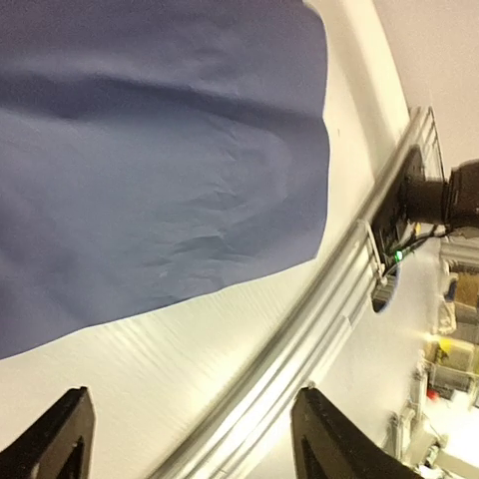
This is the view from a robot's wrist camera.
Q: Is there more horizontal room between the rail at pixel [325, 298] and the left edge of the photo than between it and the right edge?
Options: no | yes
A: yes
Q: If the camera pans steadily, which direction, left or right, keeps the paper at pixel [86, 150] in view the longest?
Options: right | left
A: left
